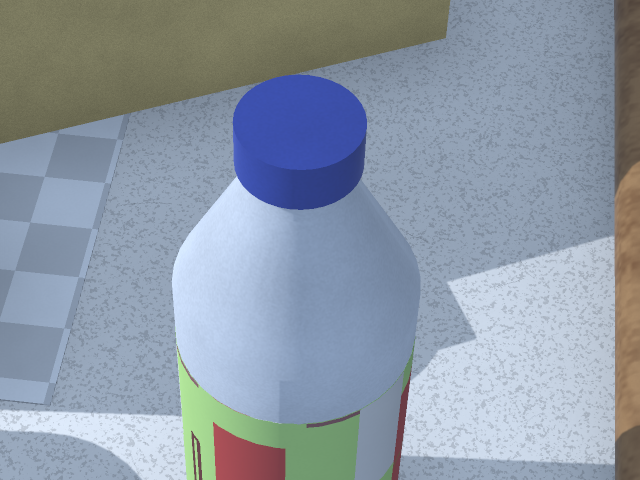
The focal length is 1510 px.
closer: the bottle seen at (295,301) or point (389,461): the bottle seen at (295,301)
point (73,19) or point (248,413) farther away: point (73,19)
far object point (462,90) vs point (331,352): point (462,90)
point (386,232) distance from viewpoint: 36.5 cm
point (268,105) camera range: 34.0 cm
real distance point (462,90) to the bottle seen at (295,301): 27.7 cm
